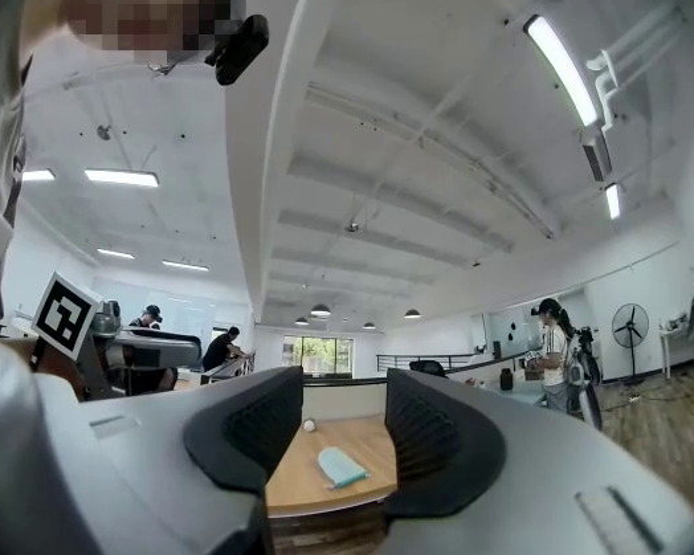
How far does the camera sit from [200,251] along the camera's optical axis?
4.97 meters

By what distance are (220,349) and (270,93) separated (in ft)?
12.51

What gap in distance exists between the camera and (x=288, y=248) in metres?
5.04

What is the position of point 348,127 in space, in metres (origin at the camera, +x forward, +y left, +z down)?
(2.057, -0.031, -1.788)

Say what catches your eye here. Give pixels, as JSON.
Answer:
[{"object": "pouch", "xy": [341, 466]}]

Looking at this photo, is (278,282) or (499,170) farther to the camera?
(278,282)

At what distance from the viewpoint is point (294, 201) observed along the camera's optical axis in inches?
135.69

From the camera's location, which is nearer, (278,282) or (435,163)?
(435,163)

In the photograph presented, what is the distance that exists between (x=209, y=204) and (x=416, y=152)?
3750 mm

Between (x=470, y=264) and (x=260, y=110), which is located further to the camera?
(x=470, y=264)

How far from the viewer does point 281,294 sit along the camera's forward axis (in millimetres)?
7003

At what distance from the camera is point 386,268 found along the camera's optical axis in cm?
608.0

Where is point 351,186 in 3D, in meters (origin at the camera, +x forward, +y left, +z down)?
(2.888, -0.074, -1.395)

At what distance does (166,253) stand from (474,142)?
7558 mm

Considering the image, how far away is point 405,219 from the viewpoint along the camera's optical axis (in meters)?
3.90

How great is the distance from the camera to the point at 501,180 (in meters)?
2.37

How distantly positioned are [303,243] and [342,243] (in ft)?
3.10

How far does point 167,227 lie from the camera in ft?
12.49
